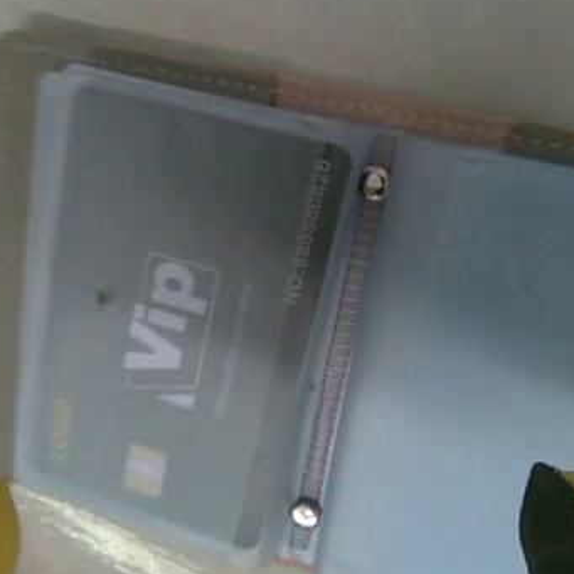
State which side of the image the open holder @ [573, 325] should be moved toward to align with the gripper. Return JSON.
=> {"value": "left"}
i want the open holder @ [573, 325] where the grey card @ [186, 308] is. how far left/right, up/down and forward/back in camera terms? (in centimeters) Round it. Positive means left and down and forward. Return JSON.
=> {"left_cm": 7, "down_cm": 0, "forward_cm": 1}
